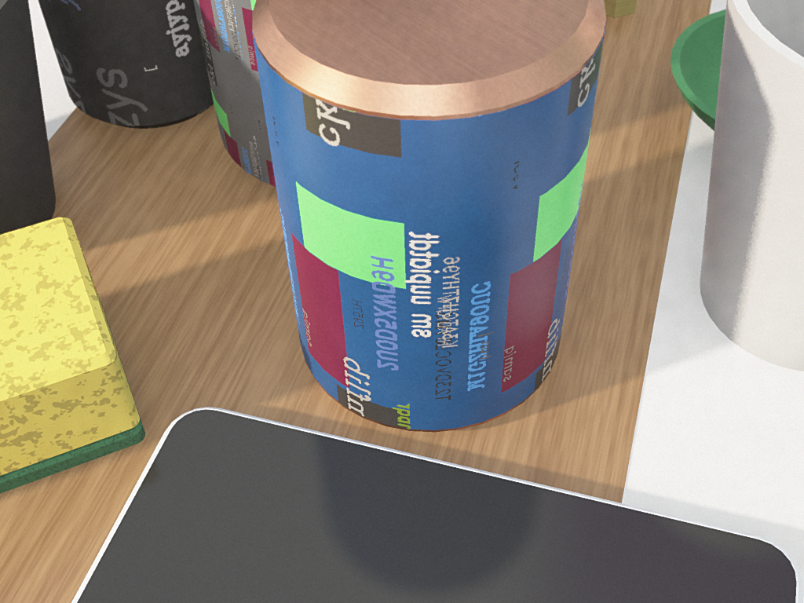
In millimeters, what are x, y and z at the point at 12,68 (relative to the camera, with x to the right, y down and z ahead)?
(-105, -63, 274)

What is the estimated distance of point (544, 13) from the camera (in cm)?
20.3

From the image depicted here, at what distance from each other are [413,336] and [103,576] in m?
0.09

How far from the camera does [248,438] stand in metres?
0.26

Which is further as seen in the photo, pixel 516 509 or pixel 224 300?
pixel 224 300

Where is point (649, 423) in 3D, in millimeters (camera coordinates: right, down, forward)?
(66, 32, 269)

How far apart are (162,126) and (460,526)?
0.19 meters

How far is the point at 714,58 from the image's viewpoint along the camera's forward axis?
1.188 feet

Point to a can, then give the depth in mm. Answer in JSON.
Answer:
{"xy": [429, 193], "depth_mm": 202}

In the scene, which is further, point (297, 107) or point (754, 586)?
point (754, 586)

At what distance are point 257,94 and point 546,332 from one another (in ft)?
0.38

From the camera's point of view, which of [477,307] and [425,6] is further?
[477,307]

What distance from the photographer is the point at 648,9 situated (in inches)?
15.81

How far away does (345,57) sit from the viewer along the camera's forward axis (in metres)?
0.19

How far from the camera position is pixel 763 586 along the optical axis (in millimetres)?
228

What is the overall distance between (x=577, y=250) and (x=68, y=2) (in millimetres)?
177

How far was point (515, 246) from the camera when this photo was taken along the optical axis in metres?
0.22

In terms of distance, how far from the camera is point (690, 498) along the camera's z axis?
25.4cm
